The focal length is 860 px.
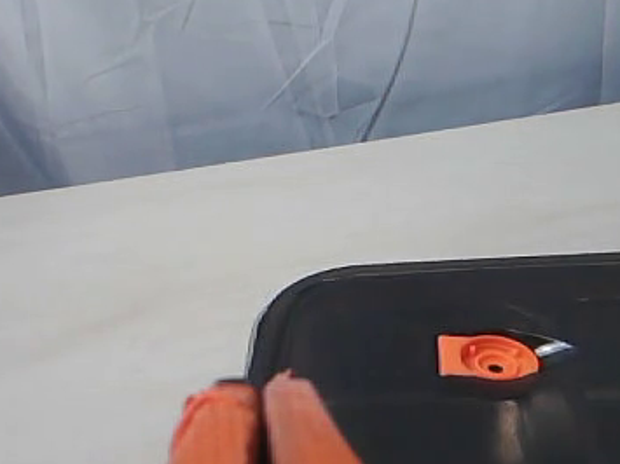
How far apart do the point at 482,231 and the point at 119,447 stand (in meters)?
0.281

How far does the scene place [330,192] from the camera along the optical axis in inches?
25.25

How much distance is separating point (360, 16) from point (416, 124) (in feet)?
0.393

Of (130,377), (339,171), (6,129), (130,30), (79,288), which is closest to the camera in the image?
(130,377)

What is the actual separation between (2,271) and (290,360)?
27.8 cm

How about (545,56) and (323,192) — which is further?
(545,56)

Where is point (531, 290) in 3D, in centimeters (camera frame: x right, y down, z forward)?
(10.2, 2.7, 40.9)

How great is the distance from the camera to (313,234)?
58.7 centimetres

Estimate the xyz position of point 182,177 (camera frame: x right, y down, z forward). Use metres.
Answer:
(-0.103, -0.044, 0.687)

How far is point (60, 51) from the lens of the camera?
2.377 ft

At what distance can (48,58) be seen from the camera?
0.726 m

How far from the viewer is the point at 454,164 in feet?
2.190

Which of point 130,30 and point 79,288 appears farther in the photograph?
point 130,30

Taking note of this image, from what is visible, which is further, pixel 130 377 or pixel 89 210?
pixel 89 210

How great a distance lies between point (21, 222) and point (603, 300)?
421mm

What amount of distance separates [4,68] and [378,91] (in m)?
0.336

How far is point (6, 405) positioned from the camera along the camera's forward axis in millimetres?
449

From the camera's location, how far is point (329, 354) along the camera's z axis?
1.330 ft

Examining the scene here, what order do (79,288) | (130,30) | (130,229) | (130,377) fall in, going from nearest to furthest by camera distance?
1. (130,377)
2. (79,288)
3. (130,229)
4. (130,30)

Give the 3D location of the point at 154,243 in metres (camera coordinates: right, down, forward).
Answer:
(-0.109, 0.008, 0.594)

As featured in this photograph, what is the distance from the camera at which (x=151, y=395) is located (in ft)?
1.471

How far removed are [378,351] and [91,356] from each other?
17.3 cm

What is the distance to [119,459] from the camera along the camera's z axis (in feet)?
1.339
